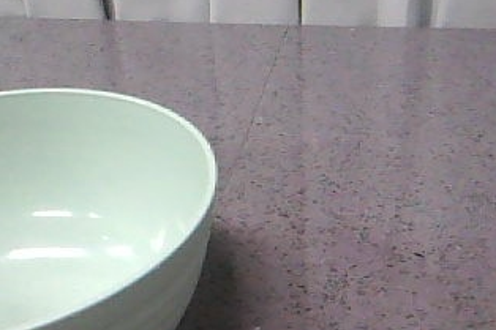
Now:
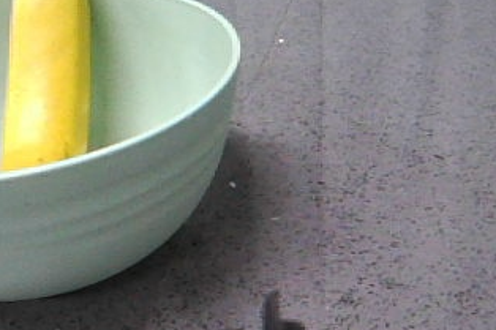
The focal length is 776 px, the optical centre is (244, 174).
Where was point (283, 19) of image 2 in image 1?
[262, 93]
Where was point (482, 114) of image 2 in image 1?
[461, 204]
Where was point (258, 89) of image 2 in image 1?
[237, 175]
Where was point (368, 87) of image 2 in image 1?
[348, 173]
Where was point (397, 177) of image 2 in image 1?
[377, 279]
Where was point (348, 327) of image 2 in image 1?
out of view
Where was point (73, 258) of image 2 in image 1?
out of view
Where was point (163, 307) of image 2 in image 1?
out of view
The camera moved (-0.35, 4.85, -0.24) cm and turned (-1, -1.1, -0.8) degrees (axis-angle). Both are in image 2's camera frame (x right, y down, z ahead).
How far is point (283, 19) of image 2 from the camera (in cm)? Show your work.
Same point in image 1: (262, 93)
Lens distortion: small
Without the rotation = (262, 93) rotated by (1, 1.1, 0.8) degrees = (278, 80)
Parallax in y = 80 - 19 = 61 px
Pixels from centre = 80 - 174 = -94 px
Depth = (focal length * move down - pixels from centre * move ahead) / parallax = (776 * 4.85 - (-94) * (-0.24)) / 61 = (3763.6 - 22.56) / 61 = 3741.04 / 61 = 61.3 cm
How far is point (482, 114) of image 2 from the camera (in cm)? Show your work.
Same point in image 1: (461, 204)
Lens distortion: small
Without the rotation = (461, 204) rotated by (1, 1.1, 0.8) degrees = (477, 194)
Parallax in y = 194 - 114 = 80 px
Pixels from centre = 194 - 174 = 20 px
Depth = (focal length * move down - pixels from centre * move ahead) / parallax = (776 * 4.85 - 20 * (-0.24)) / 80 = (3763.6 - (-4.8)) / 80 = 3768.4 / 80 = 47.1 cm
